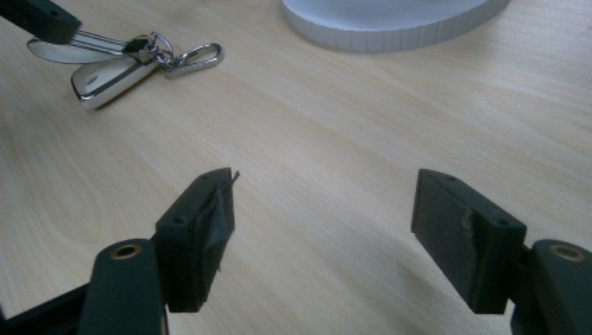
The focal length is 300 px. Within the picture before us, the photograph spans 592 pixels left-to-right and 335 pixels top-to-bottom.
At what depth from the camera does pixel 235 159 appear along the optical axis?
17.3 centimetres

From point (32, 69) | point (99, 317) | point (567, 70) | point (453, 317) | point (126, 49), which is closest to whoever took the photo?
point (99, 317)

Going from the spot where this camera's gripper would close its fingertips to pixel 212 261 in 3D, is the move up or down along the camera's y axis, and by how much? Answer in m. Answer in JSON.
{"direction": "down", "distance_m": 0.018}

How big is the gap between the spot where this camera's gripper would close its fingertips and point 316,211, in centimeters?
3.7

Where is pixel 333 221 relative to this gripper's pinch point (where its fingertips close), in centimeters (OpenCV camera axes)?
(0.9, 1.9, 2.9)

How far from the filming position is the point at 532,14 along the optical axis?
0.588ft

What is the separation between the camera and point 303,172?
6.24 inches

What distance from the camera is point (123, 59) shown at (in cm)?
22.3

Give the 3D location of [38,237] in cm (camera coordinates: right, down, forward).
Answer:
(-14.9, 4.1, 17.5)

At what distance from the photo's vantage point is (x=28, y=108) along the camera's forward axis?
0.811 feet

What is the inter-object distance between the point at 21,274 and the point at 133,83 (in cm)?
13.8

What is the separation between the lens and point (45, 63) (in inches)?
11.00

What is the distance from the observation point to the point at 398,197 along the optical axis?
0.461ft

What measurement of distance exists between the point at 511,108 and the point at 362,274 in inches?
4.41

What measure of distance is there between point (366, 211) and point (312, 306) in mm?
48

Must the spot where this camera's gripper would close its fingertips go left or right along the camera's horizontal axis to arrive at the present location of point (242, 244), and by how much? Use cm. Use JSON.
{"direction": "left", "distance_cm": 3.4}

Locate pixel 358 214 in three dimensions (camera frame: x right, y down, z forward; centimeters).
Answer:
(2.9, 2.2, 14.1)

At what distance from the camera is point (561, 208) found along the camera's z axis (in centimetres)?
12.3

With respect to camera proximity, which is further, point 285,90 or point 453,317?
point 285,90

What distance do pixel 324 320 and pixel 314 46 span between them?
6.60 inches

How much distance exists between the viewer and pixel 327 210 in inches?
5.70

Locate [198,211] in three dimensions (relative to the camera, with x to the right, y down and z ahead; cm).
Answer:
(-2.3, 1.1, 7.3)

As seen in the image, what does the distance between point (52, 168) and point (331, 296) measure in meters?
0.202

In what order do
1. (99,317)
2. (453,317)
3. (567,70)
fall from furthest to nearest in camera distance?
(567,70) → (453,317) → (99,317)

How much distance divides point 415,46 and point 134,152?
187 millimetres

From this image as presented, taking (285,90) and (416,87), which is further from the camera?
(285,90)

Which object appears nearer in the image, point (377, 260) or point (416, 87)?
point (377, 260)
